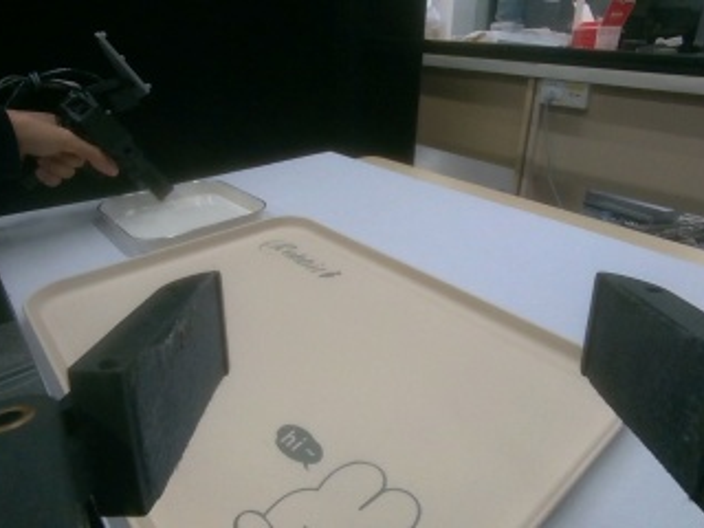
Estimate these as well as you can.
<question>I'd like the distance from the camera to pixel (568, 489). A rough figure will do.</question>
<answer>It's 22 centimeters away.</answer>
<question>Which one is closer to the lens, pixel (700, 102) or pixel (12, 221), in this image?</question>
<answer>That would be pixel (12, 221).</answer>
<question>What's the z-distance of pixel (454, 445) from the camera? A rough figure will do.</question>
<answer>26 centimeters, roughly.</answer>
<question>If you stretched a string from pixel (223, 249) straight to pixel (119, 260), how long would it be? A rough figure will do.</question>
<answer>It's about 10 centimeters.</answer>
